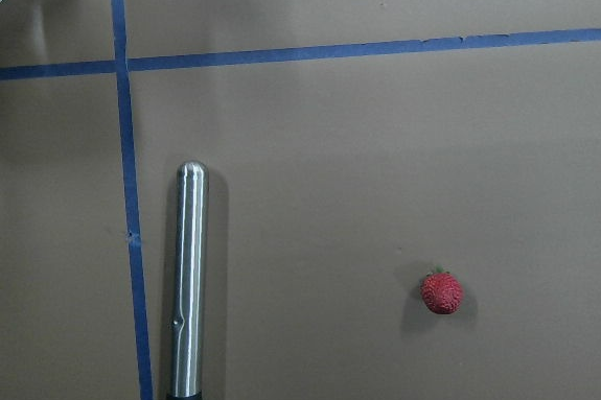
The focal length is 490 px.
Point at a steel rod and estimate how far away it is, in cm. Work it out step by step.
Position in the image: (188, 281)
Opposite edges: (174, 283), (202, 284)
Size in pixels = √((202 - 174)² + (284 - 283)²) = 28 px
Real size ≈ 2.1 cm
Depth = focal length × real size / size in pixels = 490 × 2.1 / 28 = 36.8 cm
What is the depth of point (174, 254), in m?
0.377
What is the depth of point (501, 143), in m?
0.379
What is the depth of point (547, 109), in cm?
37.9
